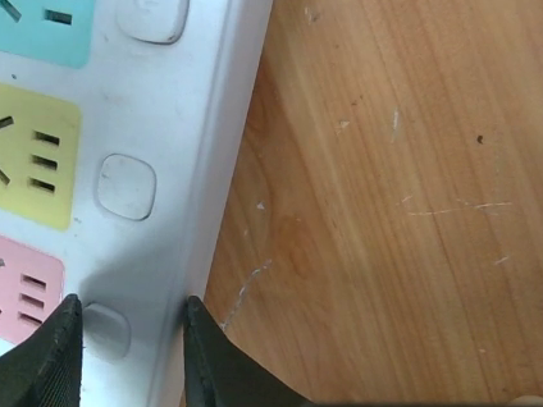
depth to the power strip at (136, 60) - 4.8 in
pixel (324, 309) vs pixel (0, 158) nearer - pixel (0, 158)
depth of pixel (119, 72) - 4.8 in
depth reading for the table at (455, 187) - 5.5 in
depth of the pink socket at (13, 292) - 5.7 in
